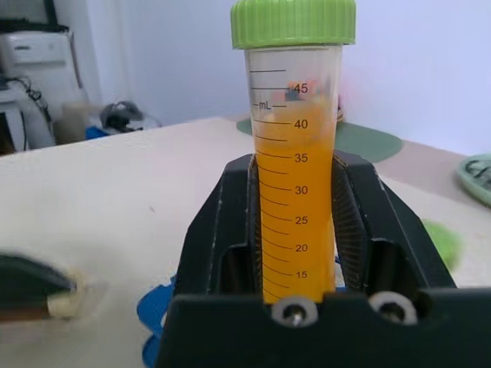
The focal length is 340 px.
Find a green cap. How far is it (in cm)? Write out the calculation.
Location: (294, 17)
Endpoints: (231, 21), (355, 16)
Apparent size = √((355 - 231)² + (21 - 16)²) = 124 px
Real size ≈ 3.0 cm
Depth = focal length · real size / apparent size = 340 · 3.0 / 124 = 8.2 cm
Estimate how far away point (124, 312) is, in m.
0.254
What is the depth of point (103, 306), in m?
0.258
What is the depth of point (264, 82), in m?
0.089
